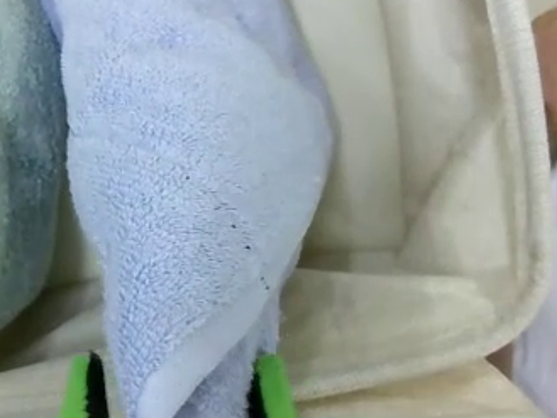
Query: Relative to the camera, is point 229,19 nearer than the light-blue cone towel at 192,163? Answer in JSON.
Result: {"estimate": false}
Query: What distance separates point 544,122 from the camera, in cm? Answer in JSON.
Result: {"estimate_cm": 18.4}
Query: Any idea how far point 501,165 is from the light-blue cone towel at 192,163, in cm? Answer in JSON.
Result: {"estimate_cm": 12.5}
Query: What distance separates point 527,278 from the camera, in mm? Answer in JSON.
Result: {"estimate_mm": 194}
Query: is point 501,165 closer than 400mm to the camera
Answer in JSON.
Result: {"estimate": true}
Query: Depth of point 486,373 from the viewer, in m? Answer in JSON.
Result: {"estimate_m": 0.201}
